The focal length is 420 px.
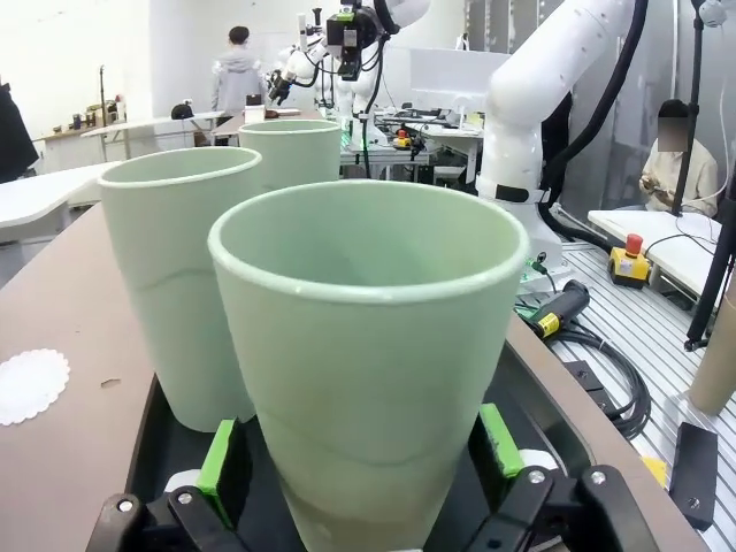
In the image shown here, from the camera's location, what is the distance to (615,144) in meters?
2.97

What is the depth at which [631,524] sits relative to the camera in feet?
0.23

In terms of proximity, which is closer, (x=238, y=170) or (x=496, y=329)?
(x=496, y=329)

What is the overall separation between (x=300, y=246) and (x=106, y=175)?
0.12m

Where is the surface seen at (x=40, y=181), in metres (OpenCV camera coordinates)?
(-1.064, -0.324, 1.038)

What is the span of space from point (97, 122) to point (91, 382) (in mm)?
4325

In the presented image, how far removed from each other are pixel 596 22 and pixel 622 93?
3039mm

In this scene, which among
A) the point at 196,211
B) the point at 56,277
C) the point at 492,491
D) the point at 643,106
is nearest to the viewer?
the point at 492,491

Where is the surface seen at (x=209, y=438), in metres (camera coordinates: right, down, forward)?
(-0.097, 0.098, 0.233)

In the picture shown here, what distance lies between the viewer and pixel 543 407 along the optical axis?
251 millimetres

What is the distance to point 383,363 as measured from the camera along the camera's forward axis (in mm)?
81

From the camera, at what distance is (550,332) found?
0.56 m

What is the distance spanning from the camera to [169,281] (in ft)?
0.59

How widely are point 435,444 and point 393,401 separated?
0.03m

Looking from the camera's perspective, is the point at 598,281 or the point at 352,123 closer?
the point at 598,281

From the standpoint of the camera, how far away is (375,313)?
0.07 meters

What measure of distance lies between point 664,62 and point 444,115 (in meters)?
1.91

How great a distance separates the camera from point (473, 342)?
0.09 m

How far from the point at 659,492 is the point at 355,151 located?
2032mm

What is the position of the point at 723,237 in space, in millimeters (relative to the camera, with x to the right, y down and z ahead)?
(441, -53, 375)

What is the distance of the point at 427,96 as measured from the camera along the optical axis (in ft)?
7.27

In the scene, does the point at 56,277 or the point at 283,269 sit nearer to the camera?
the point at 283,269

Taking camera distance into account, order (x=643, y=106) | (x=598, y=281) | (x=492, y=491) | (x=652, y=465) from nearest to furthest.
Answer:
(x=492, y=491)
(x=652, y=465)
(x=598, y=281)
(x=643, y=106)
